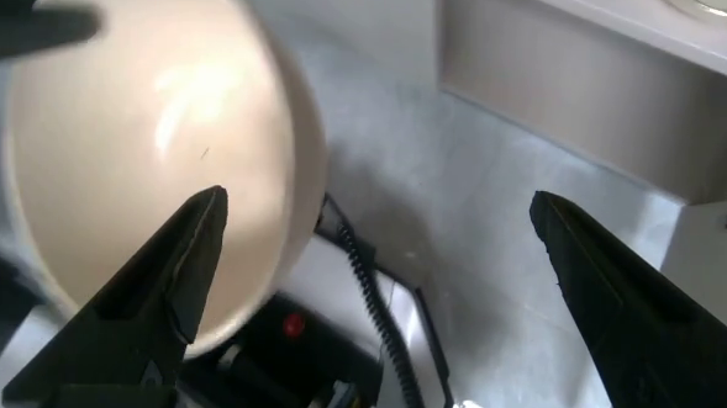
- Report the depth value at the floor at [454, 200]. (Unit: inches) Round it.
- 30 inches.
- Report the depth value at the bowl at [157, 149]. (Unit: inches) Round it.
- 9 inches.
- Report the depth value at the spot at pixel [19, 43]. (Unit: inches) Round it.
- 6 inches.
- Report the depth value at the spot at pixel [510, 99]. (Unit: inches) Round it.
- 26 inches.
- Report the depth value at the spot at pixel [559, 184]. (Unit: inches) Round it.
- 28 inches.
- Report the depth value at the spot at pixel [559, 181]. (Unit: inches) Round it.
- 28 inches.
